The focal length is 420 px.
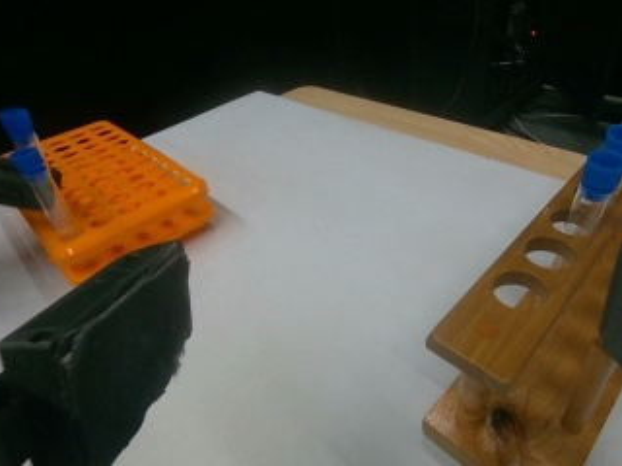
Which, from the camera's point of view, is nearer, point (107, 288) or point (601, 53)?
point (107, 288)

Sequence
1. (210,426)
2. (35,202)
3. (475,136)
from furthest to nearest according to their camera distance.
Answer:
(475,136), (35,202), (210,426)

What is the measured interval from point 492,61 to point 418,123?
1.246m

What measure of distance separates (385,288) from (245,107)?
42.2cm

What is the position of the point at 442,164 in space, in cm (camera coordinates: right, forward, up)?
(13.6, 42.7, 7.2)

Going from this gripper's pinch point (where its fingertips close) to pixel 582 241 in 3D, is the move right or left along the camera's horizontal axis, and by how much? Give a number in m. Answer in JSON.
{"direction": "right", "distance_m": 0.110}

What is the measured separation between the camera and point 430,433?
8.24 inches

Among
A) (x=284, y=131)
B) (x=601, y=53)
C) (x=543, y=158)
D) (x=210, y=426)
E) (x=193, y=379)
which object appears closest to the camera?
(x=210, y=426)

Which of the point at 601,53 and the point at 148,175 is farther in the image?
the point at 601,53

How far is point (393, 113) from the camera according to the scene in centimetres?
59.2

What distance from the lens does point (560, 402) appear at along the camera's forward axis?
0.201 m

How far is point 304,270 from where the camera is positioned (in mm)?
333

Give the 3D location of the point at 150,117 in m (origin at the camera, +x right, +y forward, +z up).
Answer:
(-0.418, 1.155, 0.305)

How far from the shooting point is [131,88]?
1.095 m

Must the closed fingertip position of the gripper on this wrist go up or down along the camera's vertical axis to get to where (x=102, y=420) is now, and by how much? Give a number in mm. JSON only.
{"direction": "down", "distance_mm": 21}

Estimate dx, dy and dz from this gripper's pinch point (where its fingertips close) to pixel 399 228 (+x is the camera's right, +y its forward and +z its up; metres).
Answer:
(0.056, 0.244, 0.011)

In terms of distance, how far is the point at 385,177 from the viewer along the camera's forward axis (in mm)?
423

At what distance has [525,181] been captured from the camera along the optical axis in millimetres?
379

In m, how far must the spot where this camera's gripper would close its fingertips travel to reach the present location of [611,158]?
0.136

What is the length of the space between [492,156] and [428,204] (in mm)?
147

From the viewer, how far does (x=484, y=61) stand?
4.761 feet

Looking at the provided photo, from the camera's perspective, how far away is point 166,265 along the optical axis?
0.078 meters

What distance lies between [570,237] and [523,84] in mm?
1921

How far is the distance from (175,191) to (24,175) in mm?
102

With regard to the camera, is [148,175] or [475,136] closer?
[148,175]

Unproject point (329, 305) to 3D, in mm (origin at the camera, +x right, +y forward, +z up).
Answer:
(14, 299, -52)

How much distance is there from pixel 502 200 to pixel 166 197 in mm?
288
